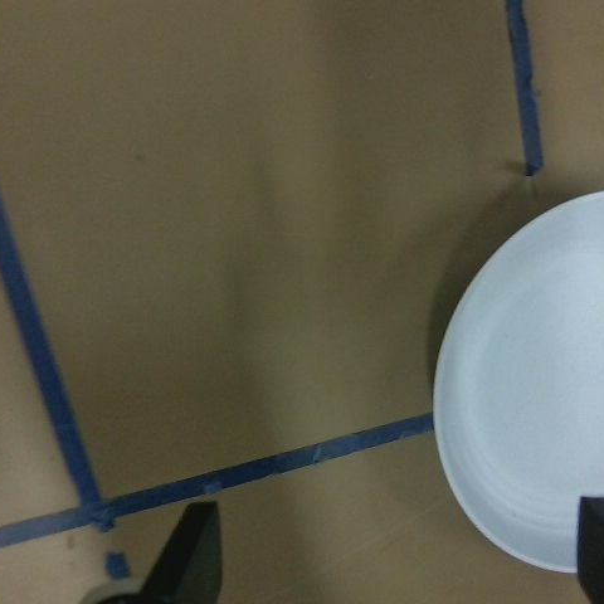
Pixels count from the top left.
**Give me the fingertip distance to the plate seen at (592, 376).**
roughly 198 mm

